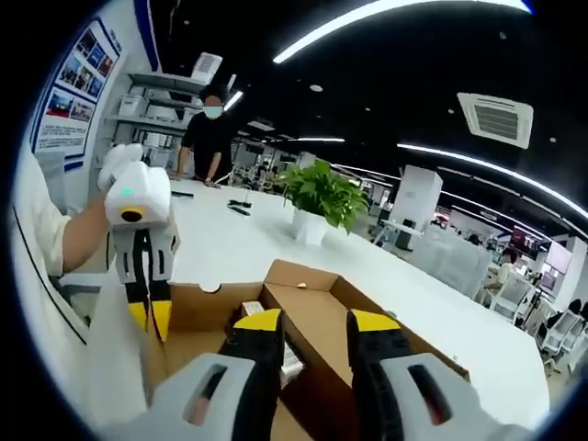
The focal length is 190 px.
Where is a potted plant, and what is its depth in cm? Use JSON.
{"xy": [325, 199], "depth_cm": 69.4}
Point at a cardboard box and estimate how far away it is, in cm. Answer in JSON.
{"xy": [315, 340], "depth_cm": 17.8}
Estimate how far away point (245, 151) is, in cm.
487.5
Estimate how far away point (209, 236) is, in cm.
53.6
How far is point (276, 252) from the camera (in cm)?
60.2
